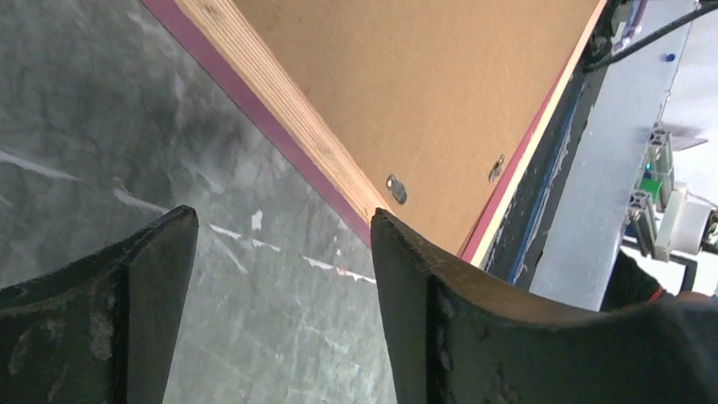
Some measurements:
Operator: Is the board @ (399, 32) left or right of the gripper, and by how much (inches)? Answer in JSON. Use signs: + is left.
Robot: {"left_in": -2.1}
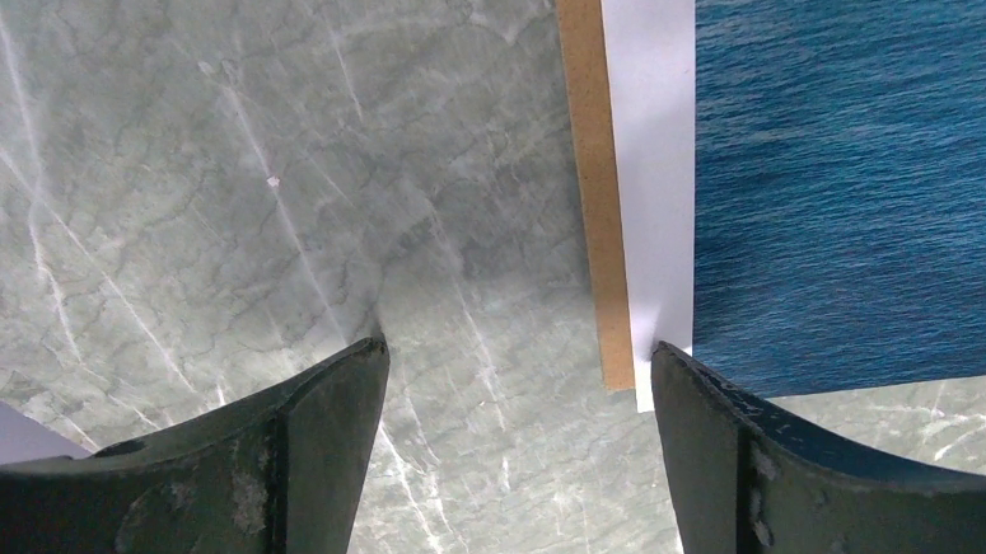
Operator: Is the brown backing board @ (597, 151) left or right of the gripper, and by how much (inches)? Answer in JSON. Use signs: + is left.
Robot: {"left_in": -0.7}
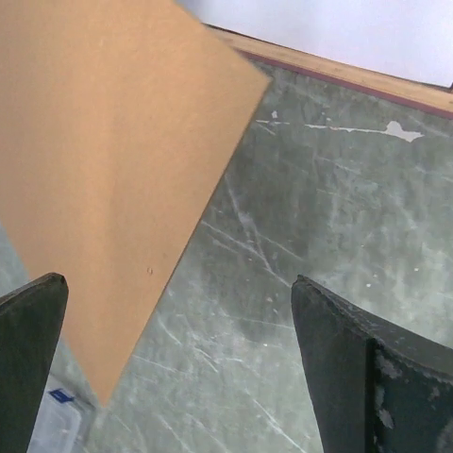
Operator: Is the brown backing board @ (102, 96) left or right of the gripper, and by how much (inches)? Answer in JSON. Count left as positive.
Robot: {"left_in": 1.8}
